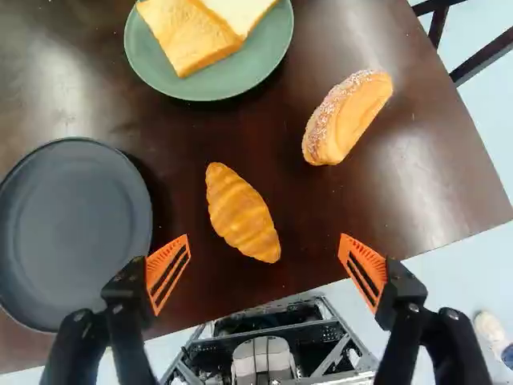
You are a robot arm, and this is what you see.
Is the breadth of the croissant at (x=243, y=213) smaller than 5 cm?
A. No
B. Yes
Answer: A
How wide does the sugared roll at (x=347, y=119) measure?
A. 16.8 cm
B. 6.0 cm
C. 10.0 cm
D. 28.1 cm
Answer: B
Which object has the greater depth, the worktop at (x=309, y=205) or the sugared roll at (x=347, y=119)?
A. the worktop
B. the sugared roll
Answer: A
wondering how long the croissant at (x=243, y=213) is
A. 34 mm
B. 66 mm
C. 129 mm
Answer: C
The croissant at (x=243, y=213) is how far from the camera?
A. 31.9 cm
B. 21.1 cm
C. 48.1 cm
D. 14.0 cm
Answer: B
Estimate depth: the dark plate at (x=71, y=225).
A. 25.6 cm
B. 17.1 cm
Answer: A
